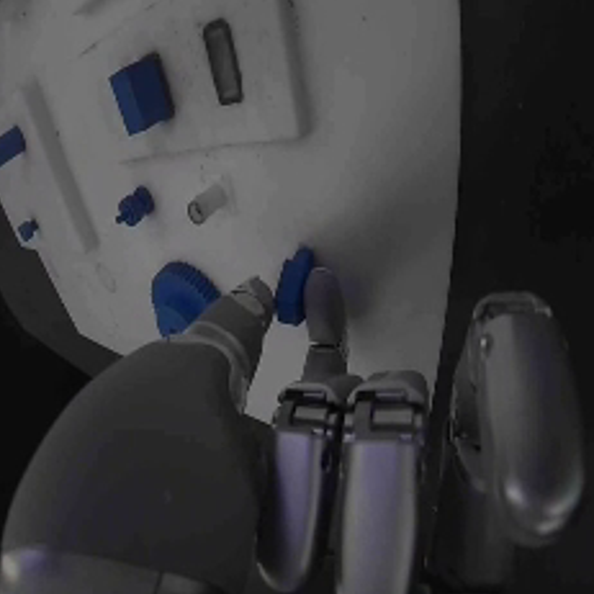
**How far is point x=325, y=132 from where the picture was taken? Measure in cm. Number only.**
11.9

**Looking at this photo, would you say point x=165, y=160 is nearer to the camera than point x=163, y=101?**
No.

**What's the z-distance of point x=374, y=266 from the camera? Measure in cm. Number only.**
13.7

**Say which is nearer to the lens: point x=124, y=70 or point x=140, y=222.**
point x=124, y=70

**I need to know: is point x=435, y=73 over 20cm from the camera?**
No.

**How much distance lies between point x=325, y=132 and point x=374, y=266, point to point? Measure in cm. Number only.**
4.5

